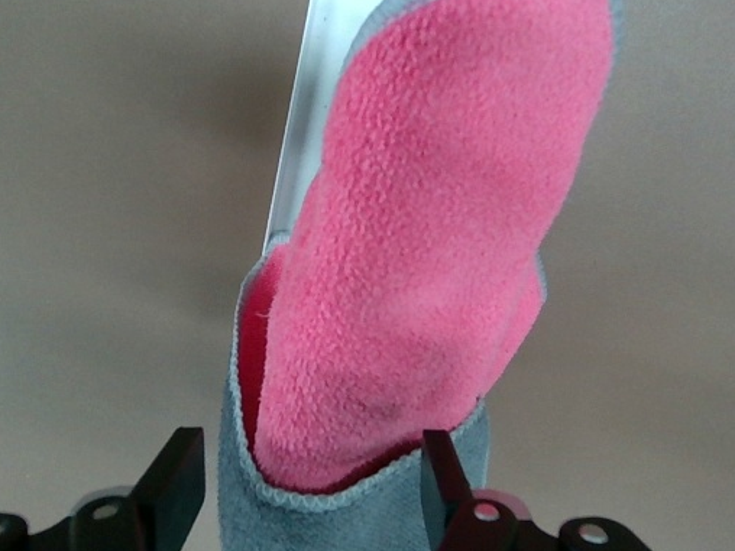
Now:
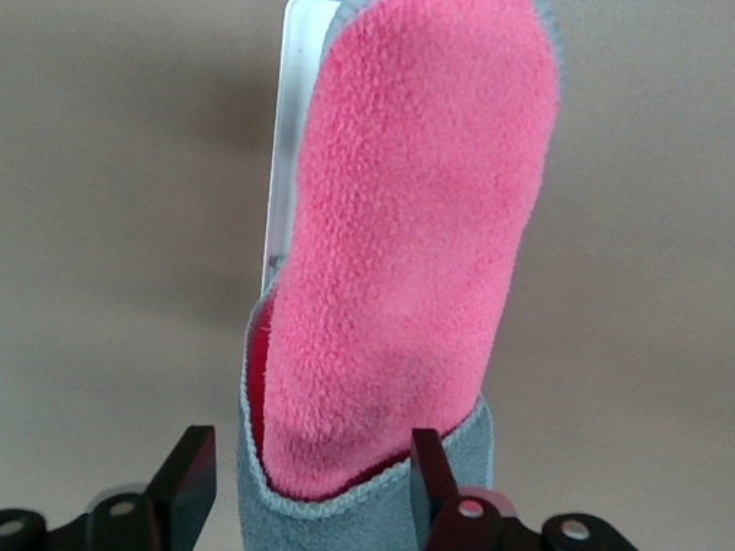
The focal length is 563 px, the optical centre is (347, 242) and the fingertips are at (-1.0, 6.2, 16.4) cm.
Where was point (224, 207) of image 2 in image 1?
[231, 184]
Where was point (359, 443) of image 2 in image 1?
[368, 433]
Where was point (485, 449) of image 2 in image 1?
[483, 449]
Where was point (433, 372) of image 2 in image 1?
[454, 368]
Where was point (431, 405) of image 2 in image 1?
[446, 402]
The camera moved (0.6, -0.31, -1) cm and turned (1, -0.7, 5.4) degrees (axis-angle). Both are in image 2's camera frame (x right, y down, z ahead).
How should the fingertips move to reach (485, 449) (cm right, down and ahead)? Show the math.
Same point in image 1: (483, 449)
Lens distortion: small
With the camera's turn undone = (483, 449) rotated by (-1, 0.7, -5.4) degrees = (511, 447)
Shift in x = 511 - 485 = 26 px
Pixels from centre = 511 - 347 = 164 px
Depth = (focal length · move right - pixels from centre · move ahead) / shift = (563 · 0.6 - 164 · (-1)) / 26 = (337.8 - (-164)) / 26 = 501.8 / 26 = 19.3 cm
Right of the camera = (x - centre x) · depth / focal length = (485 - 347) · 19.3 / 563 = 4.7 cm
Down from the camera = (y - centre y) · depth / focal length = (449 - 242) · 19.3 / 563 = 7.1 cm
Offset = (right, down, depth) - fingertips = (4.7, 7.1, 19.3) - (-1.0, 6.2, 16.4) = (5.7, 0.9, 2.9) cm
Is that point where the fingertips would close? no
